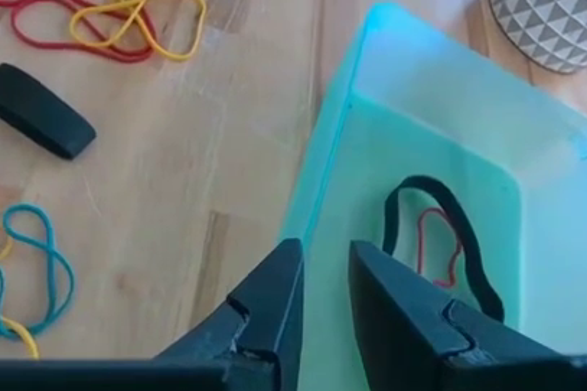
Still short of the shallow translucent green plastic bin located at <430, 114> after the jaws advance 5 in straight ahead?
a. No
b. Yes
b. Yes
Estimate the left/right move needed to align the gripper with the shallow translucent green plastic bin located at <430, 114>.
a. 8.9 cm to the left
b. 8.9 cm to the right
b. 8.9 cm to the right
